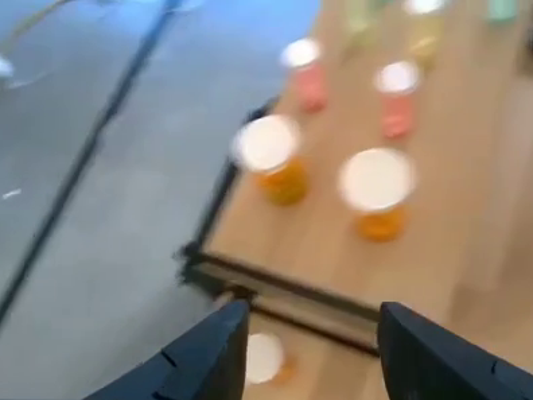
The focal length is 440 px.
**Question:** Does nudging the yellowish bottle at (420, 22) toward the right edge of the picture mean closing in on the pink bottle at (300, 58) sideways?
[a] no [b] yes
**Answer:** [a]

**Question:** Which way should the wrist shift in the image, right or left, to go from hovering above the yellowish bottle at (420, 22) to hovering above the pink bottle at (300, 58)?
[a] left [b] right
**Answer:** [a]

**Question:** Pushing it away from the image centre, which direction does the white cap at (377, 174) go: right or left?
[a] right [b] left
**Answer:** [a]

